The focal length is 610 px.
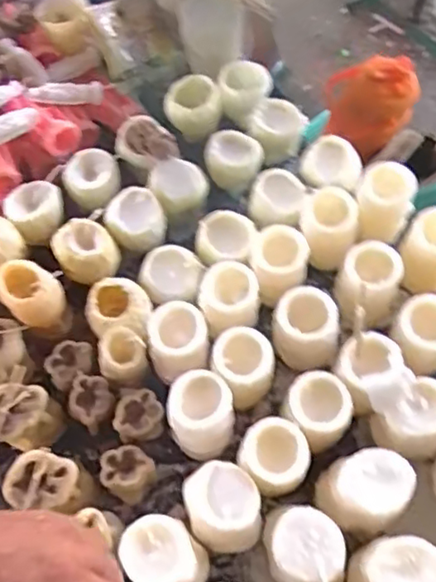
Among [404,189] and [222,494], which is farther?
[404,189]

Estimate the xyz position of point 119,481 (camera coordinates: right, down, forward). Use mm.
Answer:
(-98, 190, 615)

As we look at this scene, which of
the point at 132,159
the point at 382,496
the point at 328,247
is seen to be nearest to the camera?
the point at 382,496

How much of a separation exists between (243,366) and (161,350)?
0.282 ft

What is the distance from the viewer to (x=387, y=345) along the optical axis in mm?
618

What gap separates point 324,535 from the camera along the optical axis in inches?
21.69

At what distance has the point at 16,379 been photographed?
0.64 metres

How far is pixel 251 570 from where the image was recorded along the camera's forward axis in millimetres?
632

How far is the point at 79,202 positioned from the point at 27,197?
0.07m

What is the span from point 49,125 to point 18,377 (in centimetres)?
33.3

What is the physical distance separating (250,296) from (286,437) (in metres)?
0.16

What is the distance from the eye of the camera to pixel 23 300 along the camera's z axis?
661 mm

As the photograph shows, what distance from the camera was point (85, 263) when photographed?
709mm

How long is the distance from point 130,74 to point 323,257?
39.4 centimetres

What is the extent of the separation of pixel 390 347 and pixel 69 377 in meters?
0.34

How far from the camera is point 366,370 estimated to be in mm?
610

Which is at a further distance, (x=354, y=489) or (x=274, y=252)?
(x=274, y=252)

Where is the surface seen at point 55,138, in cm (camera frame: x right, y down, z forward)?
(-21.6, -20.3, 79.9)

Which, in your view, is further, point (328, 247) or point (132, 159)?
point (132, 159)

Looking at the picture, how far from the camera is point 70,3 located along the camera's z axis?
82.3cm

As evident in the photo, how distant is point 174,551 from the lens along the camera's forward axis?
543 millimetres

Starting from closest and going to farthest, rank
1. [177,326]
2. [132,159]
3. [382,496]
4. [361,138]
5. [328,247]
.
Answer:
1. [382,496]
2. [177,326]
3. [328,247]
4. [132,159]
5. [361,138]

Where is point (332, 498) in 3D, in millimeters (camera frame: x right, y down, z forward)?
(108, 195, 582)
